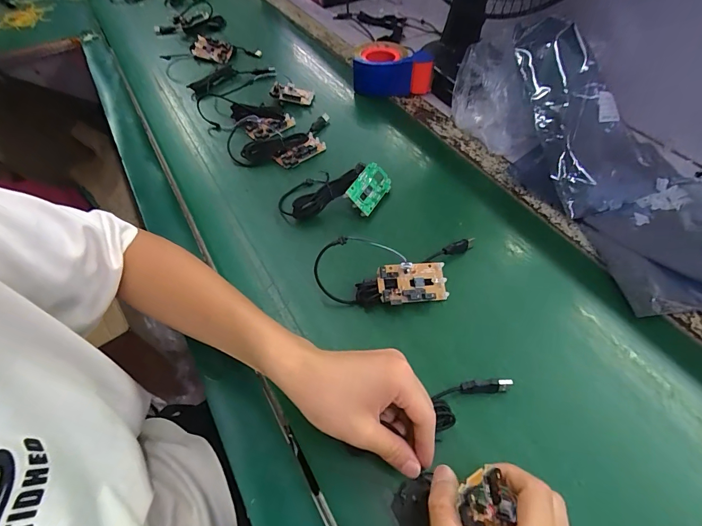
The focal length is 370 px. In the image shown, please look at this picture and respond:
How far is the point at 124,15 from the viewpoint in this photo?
3.614 ft

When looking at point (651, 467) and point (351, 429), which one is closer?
point (351, 429)

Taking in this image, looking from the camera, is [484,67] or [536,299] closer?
[536,299]

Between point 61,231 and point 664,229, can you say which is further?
point 664,229

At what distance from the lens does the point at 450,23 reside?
2.292 ft

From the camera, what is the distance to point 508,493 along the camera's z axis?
26.8 centimetres

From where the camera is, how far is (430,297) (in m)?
0.417

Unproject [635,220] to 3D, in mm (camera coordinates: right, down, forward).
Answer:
(394, -58, 512)

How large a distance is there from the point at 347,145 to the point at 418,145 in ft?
0.411

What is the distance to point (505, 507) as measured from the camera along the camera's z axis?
10.46 inches

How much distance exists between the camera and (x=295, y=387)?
0.290m

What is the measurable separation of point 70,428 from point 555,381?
0.447 m

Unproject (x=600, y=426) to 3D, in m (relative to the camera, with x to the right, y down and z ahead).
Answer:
(0.238, 0.156, 0.353)

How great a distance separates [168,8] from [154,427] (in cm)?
120.0

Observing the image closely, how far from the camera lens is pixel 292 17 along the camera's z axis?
1011 millimetres

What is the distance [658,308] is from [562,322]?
0.115 meters

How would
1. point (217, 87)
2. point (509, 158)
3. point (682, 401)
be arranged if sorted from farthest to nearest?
point (217, 87) > point (509, 158) > point (682, 401)

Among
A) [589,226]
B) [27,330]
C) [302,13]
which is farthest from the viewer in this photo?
[302,13]

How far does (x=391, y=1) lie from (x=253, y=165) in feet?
2.867

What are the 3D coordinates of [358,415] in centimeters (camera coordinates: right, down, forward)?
(0.6, 11.5, 27.7)

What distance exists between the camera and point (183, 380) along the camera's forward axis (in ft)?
3.476

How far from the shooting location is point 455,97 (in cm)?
65.4

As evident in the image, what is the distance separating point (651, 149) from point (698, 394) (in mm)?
410
